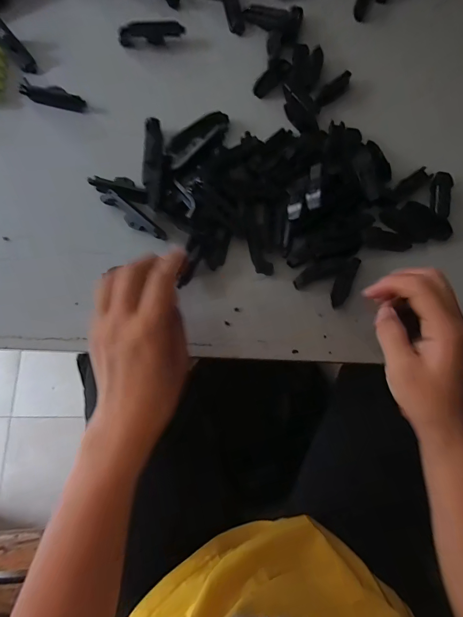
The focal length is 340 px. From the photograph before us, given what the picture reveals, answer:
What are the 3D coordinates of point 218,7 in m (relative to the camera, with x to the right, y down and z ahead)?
(-0.016, -0.363, 0.414)

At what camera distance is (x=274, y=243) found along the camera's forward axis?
1.064 feet

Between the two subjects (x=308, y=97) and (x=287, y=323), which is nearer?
(x=287, y=323)

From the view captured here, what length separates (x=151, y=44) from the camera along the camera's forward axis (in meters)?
0.398

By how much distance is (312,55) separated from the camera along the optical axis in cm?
38.7

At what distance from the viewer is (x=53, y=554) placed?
0.763 feet

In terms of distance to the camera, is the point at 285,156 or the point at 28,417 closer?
the point at 285,156

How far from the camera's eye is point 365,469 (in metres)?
0.430

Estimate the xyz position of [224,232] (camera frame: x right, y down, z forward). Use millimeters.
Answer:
(-7, -72, 327)

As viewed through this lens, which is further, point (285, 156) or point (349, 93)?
point (349, 93)

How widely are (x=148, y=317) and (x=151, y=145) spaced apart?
221 mm

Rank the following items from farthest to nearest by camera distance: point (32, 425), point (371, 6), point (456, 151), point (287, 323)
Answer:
1. point (32, 425)
2. point (371, 6)
3. point (456, 151)
4. point (287, 323)

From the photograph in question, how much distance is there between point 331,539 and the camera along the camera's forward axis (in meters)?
0.368

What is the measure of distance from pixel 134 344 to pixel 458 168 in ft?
1.202

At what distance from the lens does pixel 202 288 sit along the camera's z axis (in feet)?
1.098

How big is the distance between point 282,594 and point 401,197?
1.320 feet

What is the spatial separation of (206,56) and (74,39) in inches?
6.04

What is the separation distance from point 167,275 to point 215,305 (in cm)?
8.8

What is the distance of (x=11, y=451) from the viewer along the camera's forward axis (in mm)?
817

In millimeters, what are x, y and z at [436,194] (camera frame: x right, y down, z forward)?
(208, -116, 350)

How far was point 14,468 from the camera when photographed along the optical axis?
0.811 metres

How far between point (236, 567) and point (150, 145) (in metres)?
0.437

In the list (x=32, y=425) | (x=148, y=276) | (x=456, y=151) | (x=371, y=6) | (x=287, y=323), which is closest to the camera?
(x=148, y=276)
